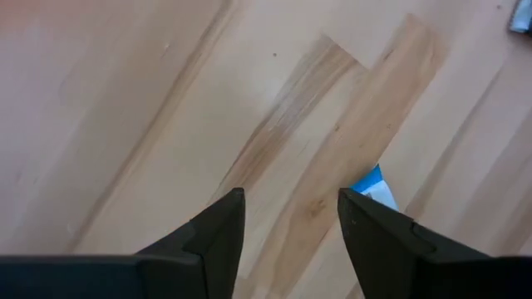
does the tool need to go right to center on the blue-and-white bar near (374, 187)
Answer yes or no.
Yes.
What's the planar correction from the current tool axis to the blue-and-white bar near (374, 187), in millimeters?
To line the gripper up with the blue-and-white bar near (374, 187) in its own frame, it should move 63 mm right and 31 mm down.
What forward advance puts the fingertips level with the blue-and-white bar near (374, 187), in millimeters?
Depth-wise, along the approach, the blue-and-white bar near (374, 187) lies in front of the fingers by 70 mm.
